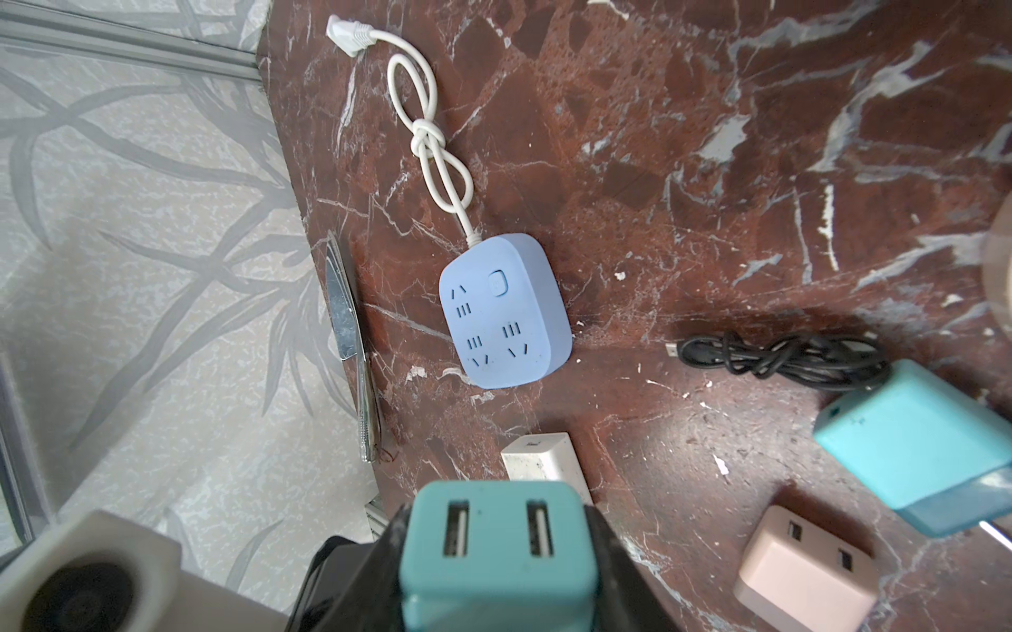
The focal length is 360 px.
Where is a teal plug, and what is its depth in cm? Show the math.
Pixel: (497, 560)
Endpoints: (402, 556), (594, 556)
Size in the image = 594 - 402 = 192 px
Physical size ≈ 4.0 cm
Distance from the camera = focal length · physical size / size in the image = 360 · 4.0 / 192 = 7.5 cm
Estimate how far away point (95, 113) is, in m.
0.47
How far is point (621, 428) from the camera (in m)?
0.24
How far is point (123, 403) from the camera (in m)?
0.46
